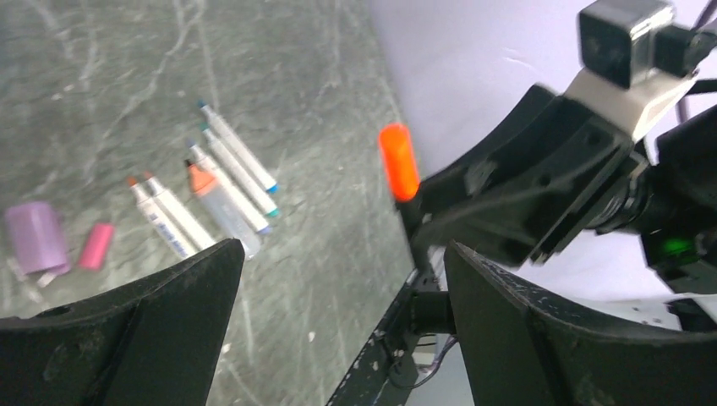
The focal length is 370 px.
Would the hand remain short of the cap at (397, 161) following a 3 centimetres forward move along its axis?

Yes.

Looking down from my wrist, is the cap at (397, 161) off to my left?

No.

